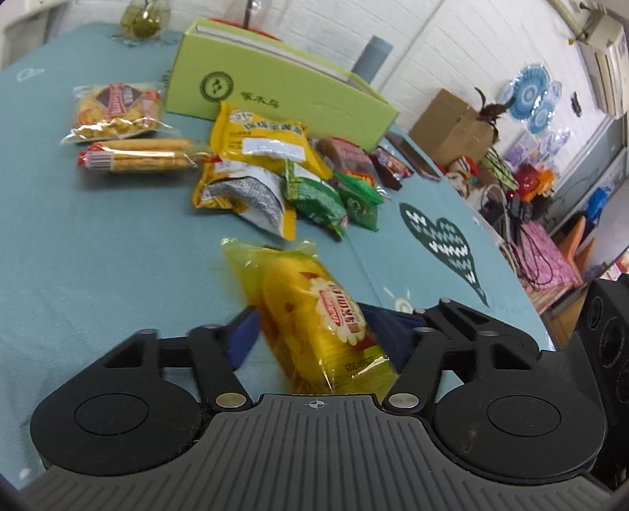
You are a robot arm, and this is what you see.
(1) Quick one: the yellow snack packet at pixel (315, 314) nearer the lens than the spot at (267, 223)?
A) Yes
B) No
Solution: A
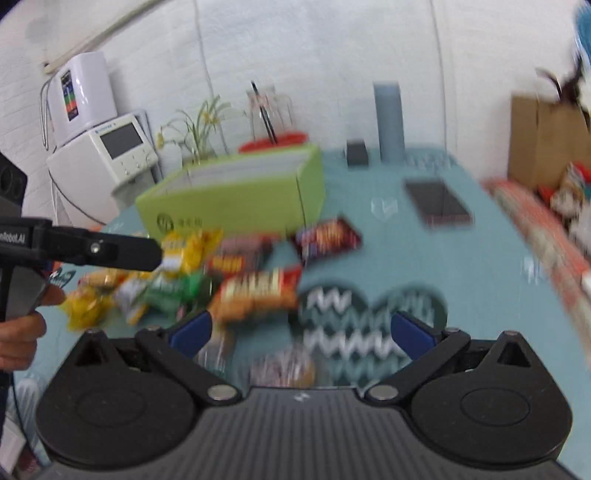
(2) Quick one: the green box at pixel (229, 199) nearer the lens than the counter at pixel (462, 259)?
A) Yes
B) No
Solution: B
